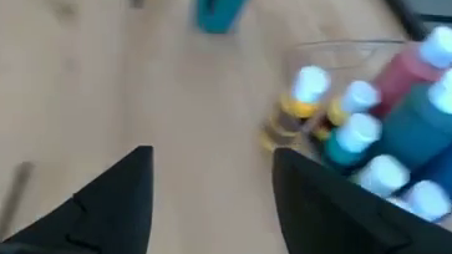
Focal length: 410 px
The taller pink bottle near (426, 59) would fall on which page of a book spread, left or right, if the image is printed as-is? right
Would pushing the yellow bottle near (296, 106) to the right, as seen from the camera, move it toward the taller pink bottle near (426, 59)? yes
Suppose the image is mirrored across its horizontal midline. Is the yellow bottle near (296, 106) then left or right of centre? right
